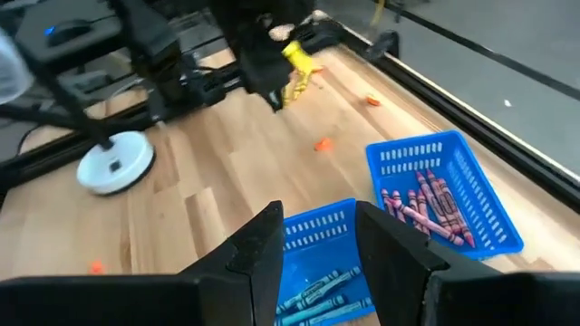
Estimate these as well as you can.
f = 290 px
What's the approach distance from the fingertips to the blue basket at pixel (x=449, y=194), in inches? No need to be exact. 9 inches forward.
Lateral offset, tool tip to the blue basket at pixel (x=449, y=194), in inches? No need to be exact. 7 inches right, roughly.
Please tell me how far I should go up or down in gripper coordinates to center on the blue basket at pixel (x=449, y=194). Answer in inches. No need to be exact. Move 4 inches down.
